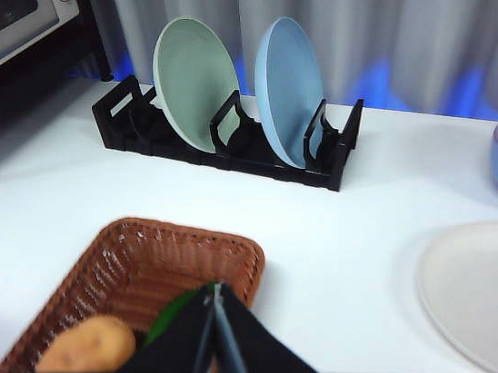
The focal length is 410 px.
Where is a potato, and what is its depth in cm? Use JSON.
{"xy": [85, 346], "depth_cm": 35.8}
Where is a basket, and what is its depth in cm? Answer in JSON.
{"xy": [154, 263], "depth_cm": 49.4}
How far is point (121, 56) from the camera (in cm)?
87.6
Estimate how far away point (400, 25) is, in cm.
64.0
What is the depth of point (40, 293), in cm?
50.2
